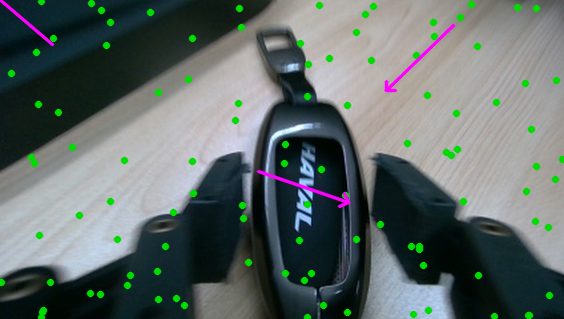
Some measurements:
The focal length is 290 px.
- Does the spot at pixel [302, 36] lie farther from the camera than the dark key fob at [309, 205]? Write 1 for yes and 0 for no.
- 1
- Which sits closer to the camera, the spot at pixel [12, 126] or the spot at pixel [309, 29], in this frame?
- The spot at pixel [12, 126]
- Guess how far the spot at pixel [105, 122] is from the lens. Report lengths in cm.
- 13.2 cm
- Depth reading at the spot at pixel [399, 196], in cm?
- 7.6 cm
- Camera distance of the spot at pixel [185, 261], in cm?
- 5.3 cm
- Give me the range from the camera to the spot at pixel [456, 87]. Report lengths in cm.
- 15.5 cm
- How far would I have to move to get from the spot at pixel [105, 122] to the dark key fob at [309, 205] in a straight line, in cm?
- 10.4 cm
